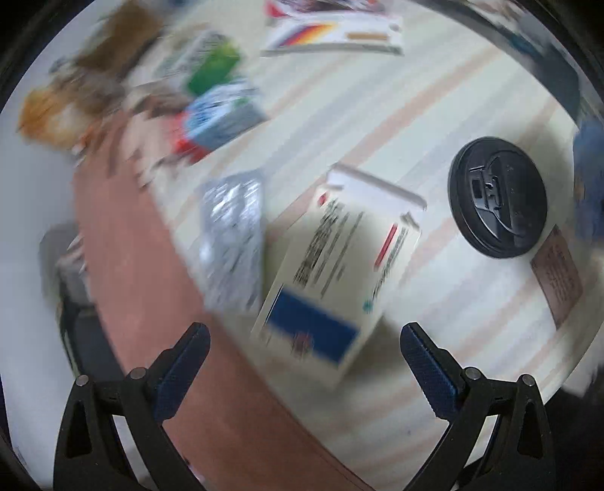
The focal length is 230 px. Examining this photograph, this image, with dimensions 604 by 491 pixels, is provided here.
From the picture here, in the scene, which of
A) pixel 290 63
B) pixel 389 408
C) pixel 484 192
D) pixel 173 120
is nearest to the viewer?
pixel 484 192

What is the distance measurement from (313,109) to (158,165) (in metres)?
0.20

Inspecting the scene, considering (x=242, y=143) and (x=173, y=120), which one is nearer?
(x=242, y=143)

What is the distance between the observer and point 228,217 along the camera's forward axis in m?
0.19

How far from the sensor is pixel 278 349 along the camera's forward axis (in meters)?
0.17

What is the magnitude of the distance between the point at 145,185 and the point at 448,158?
12.84 inches

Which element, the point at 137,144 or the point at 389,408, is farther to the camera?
the point at 137,144

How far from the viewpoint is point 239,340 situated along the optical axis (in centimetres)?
18.5

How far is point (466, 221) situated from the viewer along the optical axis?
127mm

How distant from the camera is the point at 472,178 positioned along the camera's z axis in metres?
0.12

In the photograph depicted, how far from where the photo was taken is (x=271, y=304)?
0.17 m

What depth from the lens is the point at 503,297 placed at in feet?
0.38

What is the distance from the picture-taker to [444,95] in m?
0.13

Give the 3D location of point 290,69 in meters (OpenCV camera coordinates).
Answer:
(-0.016, -0.188, 0.178)

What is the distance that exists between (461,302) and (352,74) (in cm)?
20.6

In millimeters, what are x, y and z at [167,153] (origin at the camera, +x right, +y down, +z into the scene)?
(-168, -125, 224)

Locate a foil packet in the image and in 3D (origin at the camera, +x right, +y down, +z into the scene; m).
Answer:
[234, 234], at (-0.059, -0.018, 0.185)

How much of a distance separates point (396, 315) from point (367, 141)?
12.5cm

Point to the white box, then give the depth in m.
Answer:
(340, 264), 0.157 m
